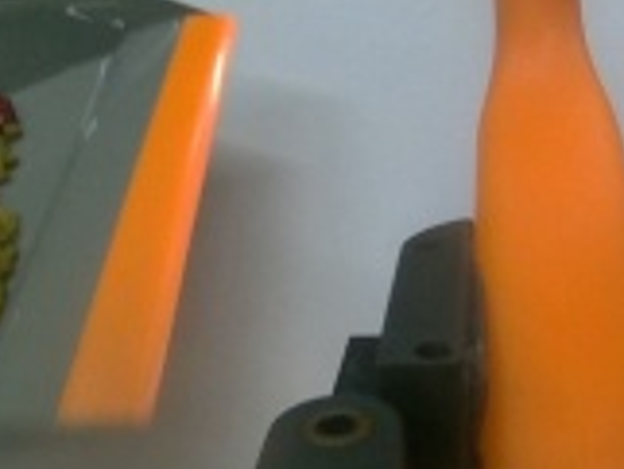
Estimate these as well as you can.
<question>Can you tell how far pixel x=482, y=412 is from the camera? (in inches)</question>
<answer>3.2 inches</answer>
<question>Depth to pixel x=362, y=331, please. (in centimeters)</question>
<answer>23.6 centimeters</answer>
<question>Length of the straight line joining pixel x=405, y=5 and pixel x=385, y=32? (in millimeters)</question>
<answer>26 millimeters</answer>
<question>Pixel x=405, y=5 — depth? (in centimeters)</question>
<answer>39.1 centimeters</answer>
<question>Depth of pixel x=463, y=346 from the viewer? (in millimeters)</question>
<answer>78 millimeters</answer>
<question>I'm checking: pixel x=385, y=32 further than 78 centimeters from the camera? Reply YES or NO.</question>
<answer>NO</answer>
